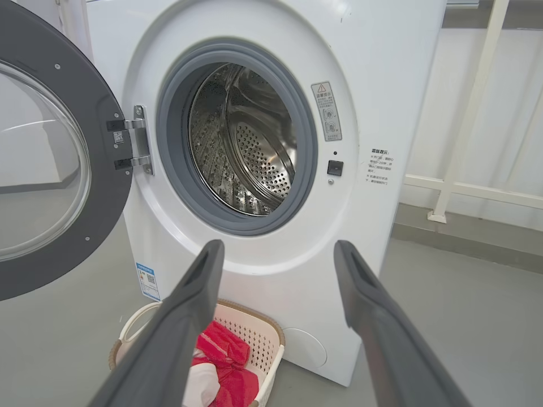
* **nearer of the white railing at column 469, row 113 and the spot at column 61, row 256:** the spot at column 61, row 256
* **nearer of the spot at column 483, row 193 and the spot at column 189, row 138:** the spot at column 189, row 138
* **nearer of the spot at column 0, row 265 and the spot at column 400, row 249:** the spot at column 0, row 265
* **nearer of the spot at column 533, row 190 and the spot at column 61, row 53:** the spot at column 61, row 53
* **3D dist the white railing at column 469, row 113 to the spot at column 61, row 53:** 123.3 centimeters
